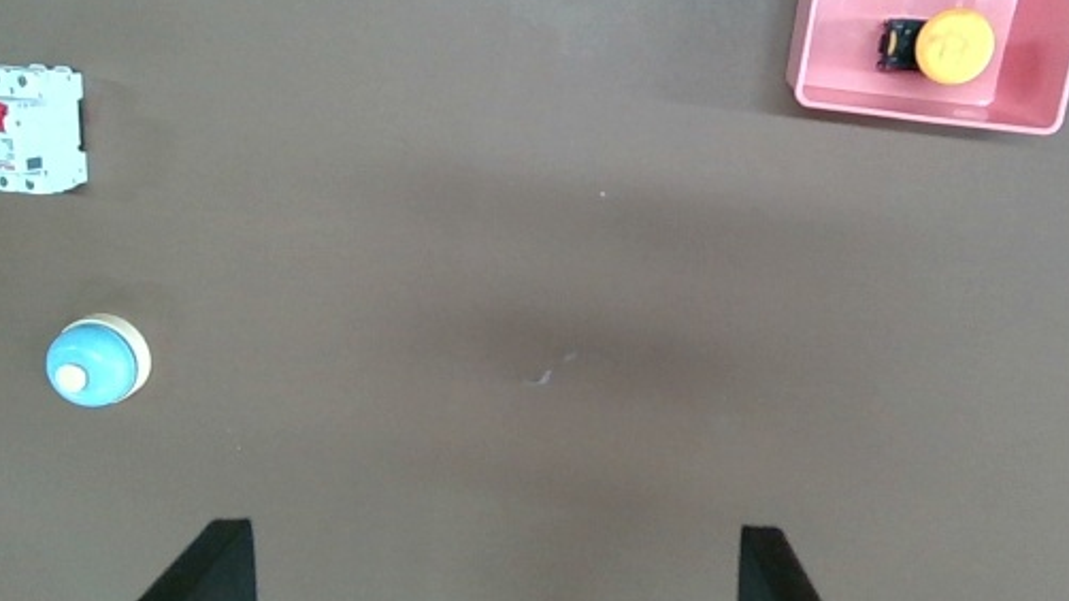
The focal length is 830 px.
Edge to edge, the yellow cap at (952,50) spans 39 mm.
